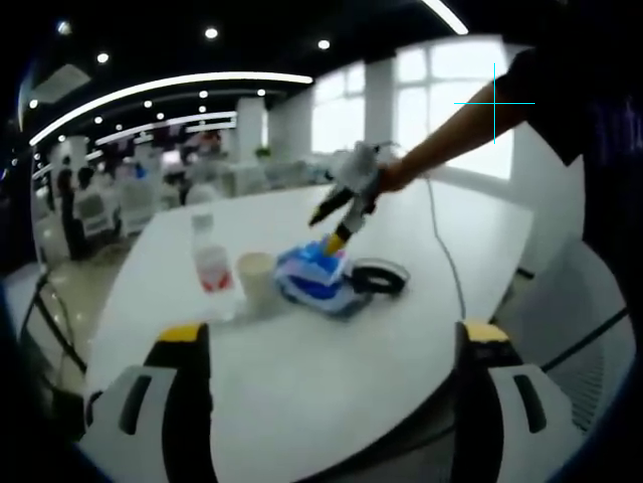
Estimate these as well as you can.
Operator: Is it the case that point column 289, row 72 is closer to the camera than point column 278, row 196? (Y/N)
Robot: N
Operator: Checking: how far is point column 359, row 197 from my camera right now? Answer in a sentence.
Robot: The distance between the lens and point column 359, row 197 is 14.2 inches.
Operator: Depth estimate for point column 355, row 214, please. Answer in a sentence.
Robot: Point column 355, row 214 has a depth from the camera of 14.8 inches.
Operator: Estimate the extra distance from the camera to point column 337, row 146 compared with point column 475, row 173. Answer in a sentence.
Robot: The extra depth of point column 337, row 146 over point column 475, row 173 is 73.5 inches.
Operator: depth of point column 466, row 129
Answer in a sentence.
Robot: Point column 466, row 129 has a depth from the camera of 9.6 inches.
